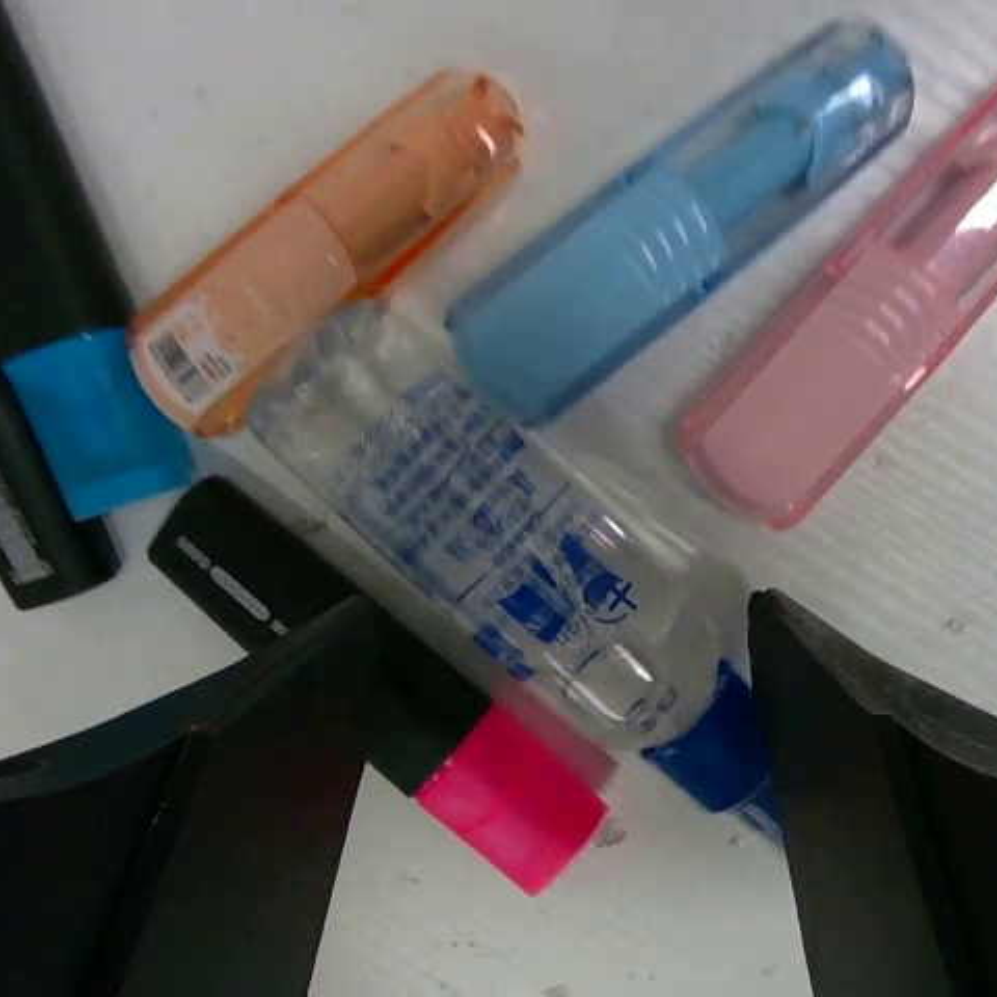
To help a person at the camera spot the black marker @ (403, 728), should I tell them it's left or right of the blue-banded marker @ (50, 354)?
=> right
If only the left half of the picture were blacked out, would the blue-banded marker @ (50, 354) be mostly blacked out too?
=> yes
Would the orange case @ (331, 219) get closer to the centre if the camera's view shifted right?
=> no
Would a person facing the camera need to reach to their right to get the orange case @ (331, 219)?
=> yes
